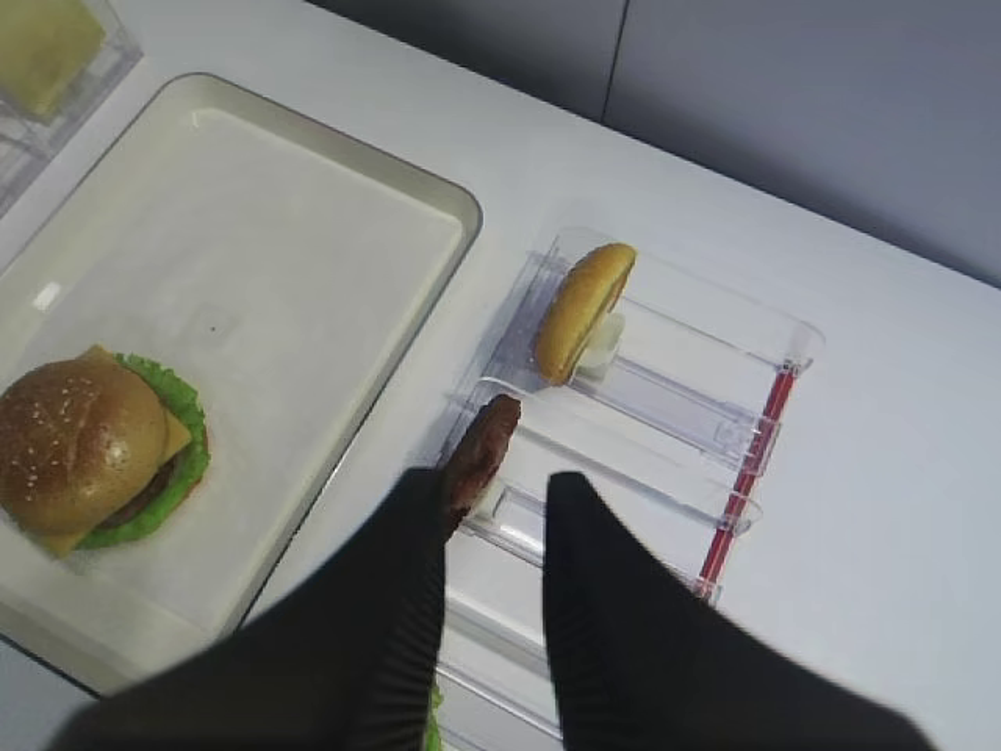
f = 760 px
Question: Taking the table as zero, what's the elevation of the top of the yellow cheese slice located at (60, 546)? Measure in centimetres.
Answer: 4.8

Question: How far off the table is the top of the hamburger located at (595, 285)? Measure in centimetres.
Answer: 10.0

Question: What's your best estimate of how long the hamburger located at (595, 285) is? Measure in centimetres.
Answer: 8.5

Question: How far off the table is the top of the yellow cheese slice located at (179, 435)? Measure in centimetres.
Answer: 4.9

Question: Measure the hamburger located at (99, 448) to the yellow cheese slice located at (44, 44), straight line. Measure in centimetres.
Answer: 31.9

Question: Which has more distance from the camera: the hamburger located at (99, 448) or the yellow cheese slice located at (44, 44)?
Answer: yellow cheese slice

